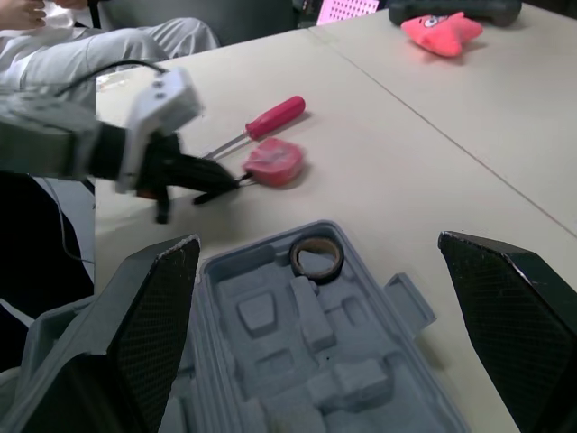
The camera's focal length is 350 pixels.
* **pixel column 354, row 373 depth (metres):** 0.218
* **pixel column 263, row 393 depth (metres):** 0.221
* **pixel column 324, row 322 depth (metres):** 0.245
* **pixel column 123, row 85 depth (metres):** 0.576
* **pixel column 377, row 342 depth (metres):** 0.234
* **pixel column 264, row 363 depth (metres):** 0.236
